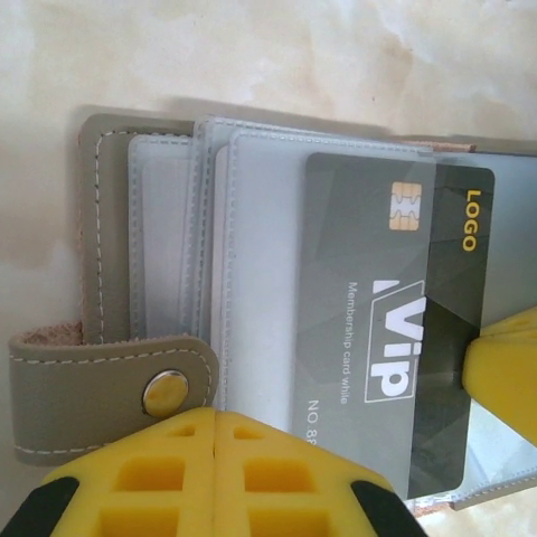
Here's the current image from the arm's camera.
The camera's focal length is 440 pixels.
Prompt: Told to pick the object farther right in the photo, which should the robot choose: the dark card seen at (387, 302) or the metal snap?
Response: The dark card.

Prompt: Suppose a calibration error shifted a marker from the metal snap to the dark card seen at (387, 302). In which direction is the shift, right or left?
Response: Right.

